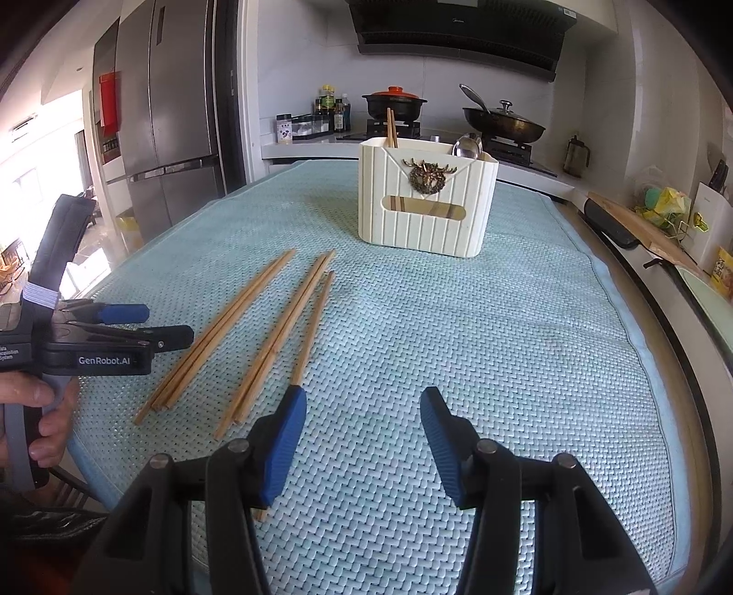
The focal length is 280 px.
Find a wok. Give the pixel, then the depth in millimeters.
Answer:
[504,121], 675 millimeters

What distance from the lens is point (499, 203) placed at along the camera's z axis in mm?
522

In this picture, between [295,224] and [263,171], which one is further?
[263,171]

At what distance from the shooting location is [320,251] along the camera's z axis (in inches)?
13.20

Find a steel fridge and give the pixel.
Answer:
[165,105]

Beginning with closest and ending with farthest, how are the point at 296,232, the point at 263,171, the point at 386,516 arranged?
the point at 386,516 → the point at 296,232 → the point at 263,171

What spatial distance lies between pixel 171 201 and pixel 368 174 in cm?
122.5

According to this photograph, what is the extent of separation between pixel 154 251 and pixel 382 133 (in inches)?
34.37

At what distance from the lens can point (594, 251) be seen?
0.388 metres

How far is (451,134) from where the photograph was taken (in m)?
1.057

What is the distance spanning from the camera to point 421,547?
0.356 ft

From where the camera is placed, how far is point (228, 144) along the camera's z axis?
76.4 cm

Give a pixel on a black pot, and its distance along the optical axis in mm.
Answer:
(394, 103), 797 mm

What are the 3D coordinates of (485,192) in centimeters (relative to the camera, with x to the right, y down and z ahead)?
(13.7, -13.8, 27.0)

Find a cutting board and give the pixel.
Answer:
(642, 229)

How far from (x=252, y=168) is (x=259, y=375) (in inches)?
35.17

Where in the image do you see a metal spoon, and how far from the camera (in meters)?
[467,147], 0.317 meters

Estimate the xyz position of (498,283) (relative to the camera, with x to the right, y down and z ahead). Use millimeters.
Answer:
(150, -37, 285)

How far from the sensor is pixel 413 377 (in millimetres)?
196

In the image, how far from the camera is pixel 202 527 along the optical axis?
4.22 inches

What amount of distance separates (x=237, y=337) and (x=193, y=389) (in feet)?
0.202

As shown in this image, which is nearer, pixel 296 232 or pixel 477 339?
pixel 477 339
